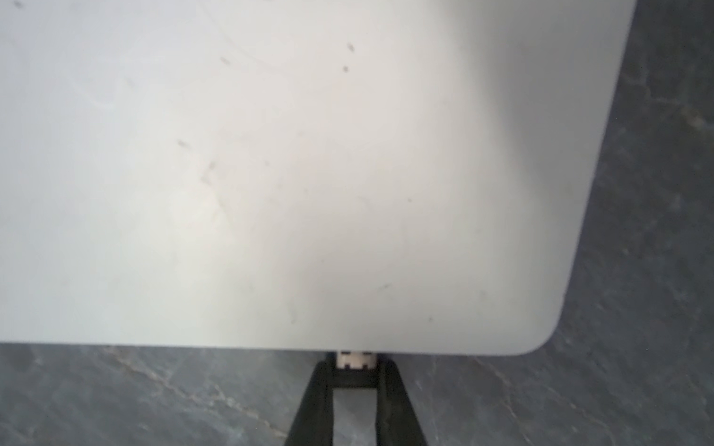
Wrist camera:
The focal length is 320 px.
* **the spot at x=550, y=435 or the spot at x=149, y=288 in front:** spot at x=149, y=288
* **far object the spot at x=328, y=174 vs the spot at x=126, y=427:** spot at x=126, y=427
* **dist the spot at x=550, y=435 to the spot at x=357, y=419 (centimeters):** 6.4
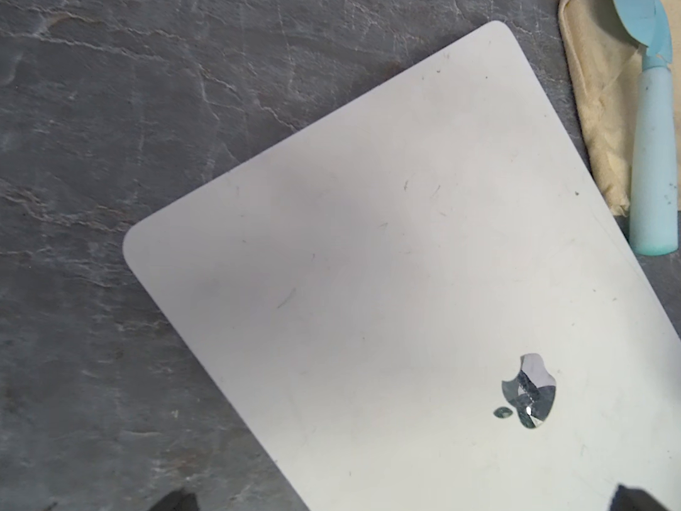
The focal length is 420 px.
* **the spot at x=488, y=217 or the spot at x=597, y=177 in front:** spot at x=488, y=217
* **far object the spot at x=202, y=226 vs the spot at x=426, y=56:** spot at x=426, y=56
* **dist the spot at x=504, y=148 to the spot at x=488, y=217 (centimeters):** 3.7
